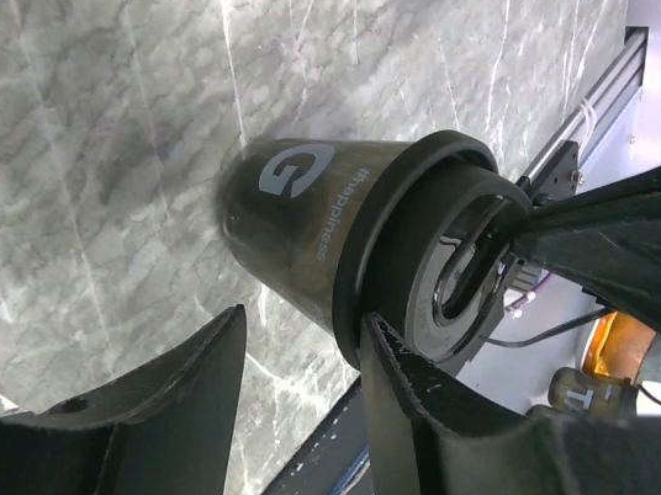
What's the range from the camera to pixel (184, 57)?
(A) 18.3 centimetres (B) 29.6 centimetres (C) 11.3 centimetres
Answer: A
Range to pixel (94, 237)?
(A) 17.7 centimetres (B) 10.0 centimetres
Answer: A
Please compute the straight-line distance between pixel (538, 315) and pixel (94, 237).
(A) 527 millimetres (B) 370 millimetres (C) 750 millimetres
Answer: A
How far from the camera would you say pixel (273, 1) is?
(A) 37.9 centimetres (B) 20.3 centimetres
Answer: B
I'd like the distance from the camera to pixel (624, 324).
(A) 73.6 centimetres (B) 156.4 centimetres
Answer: A
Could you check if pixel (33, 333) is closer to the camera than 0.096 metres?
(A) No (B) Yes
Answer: A
